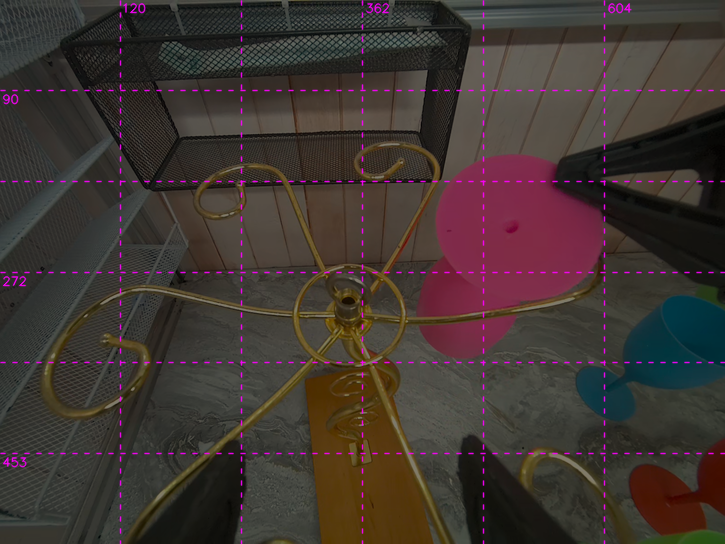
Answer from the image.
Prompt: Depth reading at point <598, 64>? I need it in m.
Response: 0.427 meters

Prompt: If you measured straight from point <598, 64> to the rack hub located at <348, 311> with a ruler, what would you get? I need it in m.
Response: 0.509 meters

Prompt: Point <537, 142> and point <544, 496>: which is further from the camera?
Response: Point <537, 142>

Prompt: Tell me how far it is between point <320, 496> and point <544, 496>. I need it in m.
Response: 0.274 meters

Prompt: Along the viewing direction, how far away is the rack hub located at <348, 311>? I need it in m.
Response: 0.144 meters

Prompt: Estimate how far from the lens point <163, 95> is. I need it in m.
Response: 0.401 meters

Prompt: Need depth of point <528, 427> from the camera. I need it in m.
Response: 0.423 meters

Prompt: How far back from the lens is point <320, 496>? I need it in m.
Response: 0.355 meters

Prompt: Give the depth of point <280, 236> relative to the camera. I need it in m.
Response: 0.581 meters

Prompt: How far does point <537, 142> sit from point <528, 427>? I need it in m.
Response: 0.399 meters

